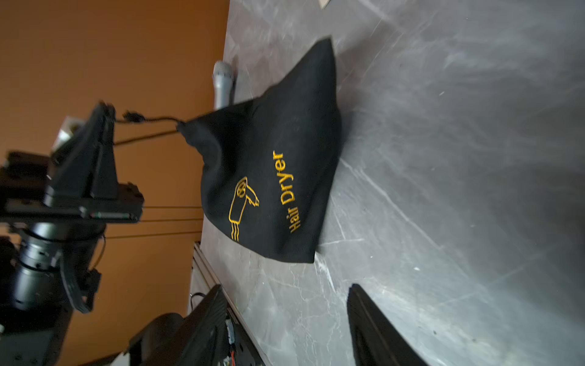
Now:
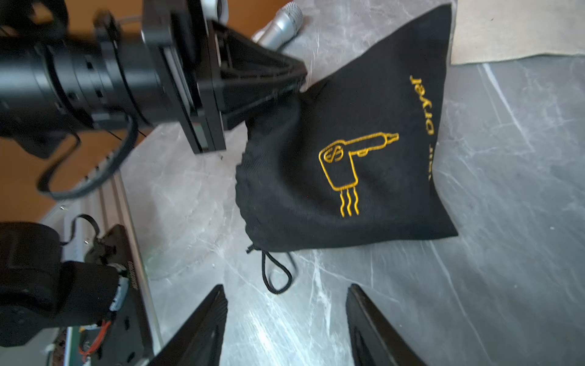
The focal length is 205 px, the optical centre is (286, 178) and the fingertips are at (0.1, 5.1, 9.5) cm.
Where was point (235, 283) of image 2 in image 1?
[277, 287]
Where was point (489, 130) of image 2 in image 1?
[368, 43]
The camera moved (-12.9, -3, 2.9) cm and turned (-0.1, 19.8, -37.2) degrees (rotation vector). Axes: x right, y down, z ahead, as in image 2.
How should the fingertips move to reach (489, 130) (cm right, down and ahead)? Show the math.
Same point in image 1: (368, 43)
Lens distortion: small
Without the rotation = (368, 43) rotated by (0.1, -19.8, 37.2) degrees = (353, 106)
Parallax in x = 353 - 489 = -136 px
Pixels from centre = 353 - 286 = 67 px
Depth = (focal length × move right - pixels from centre × move ahead) / parallax = (205 × (-12.9) - 67 × 2.9) / (-136) = (-2644.5 - 194.3) / (-136) = -2838.8 / (-136) = 20.9 cm
Right of the camera ≈ 20.9 cm
Down from the camera ≈ -4.5 cm
Offset = (right, down, depth) - fingertips = (20.9, -4.5, 20.9) - (0.1, 5.1, 9.5) = (20.8, -9.6, 11.4) cm
If I closed now, would that point be between the fingertips? no
